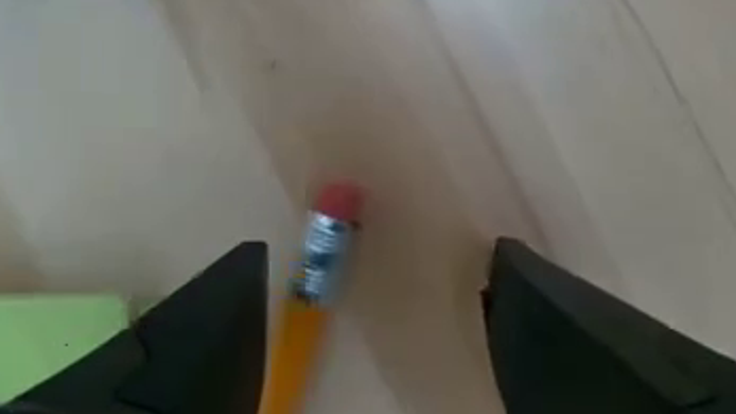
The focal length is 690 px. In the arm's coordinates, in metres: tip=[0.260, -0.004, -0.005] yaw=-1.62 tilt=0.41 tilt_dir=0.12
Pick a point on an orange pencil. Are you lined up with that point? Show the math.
Orange pencil: pixel (317, 274)
Going straight down, the gripper lands at: (378, 267)
Offset right in the picture ~ -0.010 m
Offset up in the picture ~ 0.000 m
Picture right, in the arm's axes = (cos(yaw), sin(yaw)) = (cos(-1.62), sin(-1.62)) = (-0.049, -0.999)
Picture up, in the arm's axes = (-sin(yaw), cos(yaw)) = (0.999, -0.049)
Move = offset right * picture right + offset up * picture up = -0.010 * (-0.049, -0.999) + 0.000 * (0.999, -0.049) = (0.000, 0.010) m
Goal = tip + move = (0.260, -0.004) + (0.000, 0.010) = (0.260, 0.006) m
Length of the move = sqrt(0.000**2 + 0.010**2) = 0.010 m
Lined up (within 0.02 m)? 0.010 < 0.02, so yes
